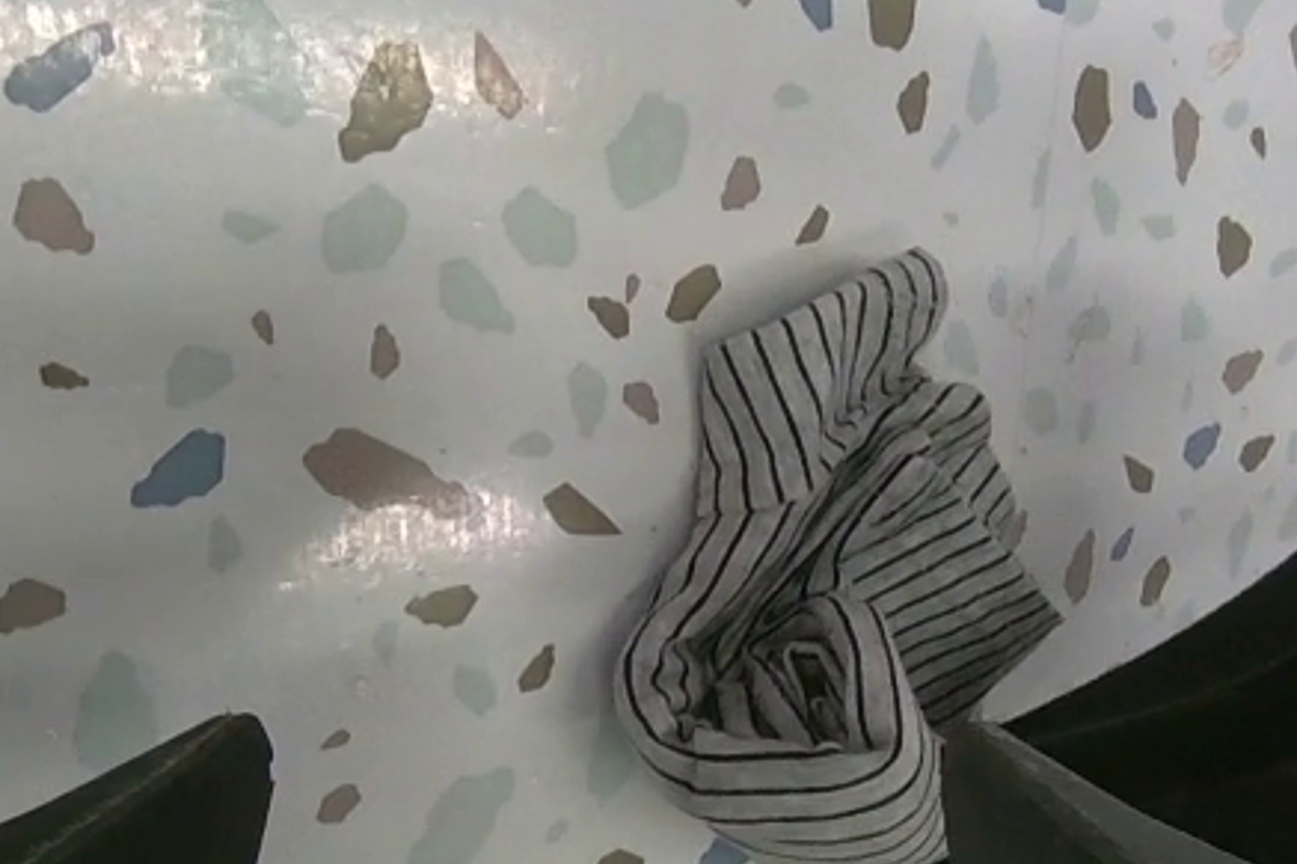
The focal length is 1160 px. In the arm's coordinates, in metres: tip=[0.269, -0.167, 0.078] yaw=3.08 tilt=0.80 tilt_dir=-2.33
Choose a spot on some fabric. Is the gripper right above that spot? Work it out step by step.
Fabric: pixel (847, 601)
Spot straight below the gripper: (400, 608)
Error right in the image ≈ 0.083 m
Error up in the image ≈ -0.006 m
Image right, in the arm's axes = (cos(yaw), sin(yaw)) = (cos(3.08), sin(3.08)) = (-0.998, 0.062)
Image up, in the arm's axes = (-sin(yaw), cos(yaw)) = (-0.062, -0.998)
Move = error right · image right + error up · image up = 0.083 · (-0.998, 0.062) + (-0.006) · (-0.062, -0.998) = (-0.082, 0.011) m
New position = tip + move = (0.269, -0.167) + (-0.082, 0.011) = (0.187, -0.156) m
Length of the move = √((-0.082)² + 0.011²) = 0.083 m
Lined up (within 0.02 m)? 0.083 ≥ 0.02, so no
